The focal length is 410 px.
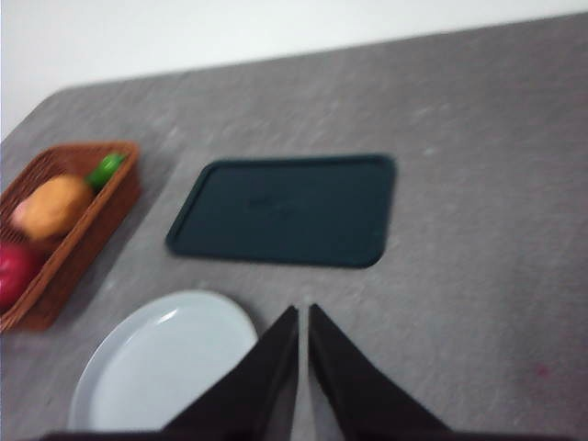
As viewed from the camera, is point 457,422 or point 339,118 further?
point 339,118

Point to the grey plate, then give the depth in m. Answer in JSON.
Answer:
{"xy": [161, 358], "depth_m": 0.411}

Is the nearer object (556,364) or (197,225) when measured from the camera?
(556,364)

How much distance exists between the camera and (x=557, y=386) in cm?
30.5

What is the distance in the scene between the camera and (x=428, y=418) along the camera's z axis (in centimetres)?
6.9

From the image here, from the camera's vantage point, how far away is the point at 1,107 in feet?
3.357

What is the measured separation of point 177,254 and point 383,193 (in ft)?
0.825

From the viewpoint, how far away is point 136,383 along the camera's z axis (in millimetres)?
401

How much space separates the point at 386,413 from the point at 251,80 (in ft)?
2.359

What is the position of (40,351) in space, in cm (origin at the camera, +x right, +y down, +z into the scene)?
(-29.1, 14.8, 46.5)

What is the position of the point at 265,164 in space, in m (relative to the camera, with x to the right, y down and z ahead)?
(-0.048, -0.073, 0.556)

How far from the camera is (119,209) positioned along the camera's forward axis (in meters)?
0.558

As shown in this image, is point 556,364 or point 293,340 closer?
point 293,340

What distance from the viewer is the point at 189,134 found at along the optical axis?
666mm

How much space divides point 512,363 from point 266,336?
0.964ft

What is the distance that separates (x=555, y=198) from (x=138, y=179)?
509 mm

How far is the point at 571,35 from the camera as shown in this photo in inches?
22.01

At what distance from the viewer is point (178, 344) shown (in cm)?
41.5
